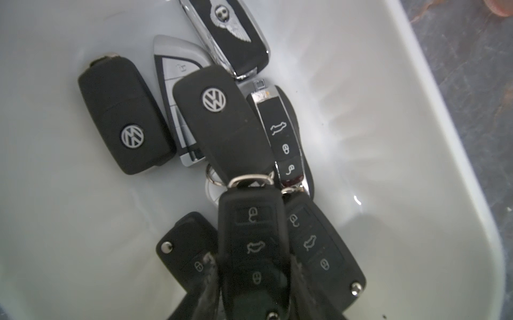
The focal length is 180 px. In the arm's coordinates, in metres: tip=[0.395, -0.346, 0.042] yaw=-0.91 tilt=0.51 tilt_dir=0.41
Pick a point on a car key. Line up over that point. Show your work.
Car key: pixel (252, 240)
Spot straight below the gripper: (254, 263)
Gap right in the image ≈ -0.002 m
Gap up in the image ≈ 0.015 m
Image right, in the arm's axes = (cos(yaw), sin(yaw)) = (cos(-0.91), sin(-0.91)) = (0.614, -0.790)
Image up, in the arm's axes = (-sin(yaw), cos(yaw)) = (0.790, 0.614)
Move = gap right · image right + gap up · image up = -0.002 · (0.614, -0.790) + 0.015 · (0.790, 0.614) = (0.011, 0.011) m
Target = tip + move = (0.395, -0.346) + (0.011, 0.011) = (0.406, -0.335) m
Distance to move = √(0.011² + 0.011²) = 0.016 m
Lined up already (within 0.02 m)? 0.016 < 0.02, so yes
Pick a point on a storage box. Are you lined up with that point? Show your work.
Storage box: pixel (416, 166)
Spot straight below the gripper: (254, 263)
Gap right in the image ≈ 0.087 m
Gap up in the image ≈ 0.048 m
Image right, in the arm's axes = (cos(yaw), sin(yaw)) = (cos(-0.91), sin(-0.91)) = (0.614, -0.790)
Image up, in the arm's axes = (-sin(yaw), cos(yaw)) = (0.790, 0.614)
Move = gap right · image right + gap up · image up = 0.087 · (0.614, -0.790) + 0.048 · (0.790, 0.614) = (0.091, -0.039) m
Target = tip + move = (0.395, -0.346) + (0.091, -0.039) = (0.486, -0.385) m
Distance to move = √(0.091² + (-0.039)²) = 0.099 m
Lined up (within 0.02 m)? 0.099 ≥ 0.02, so no
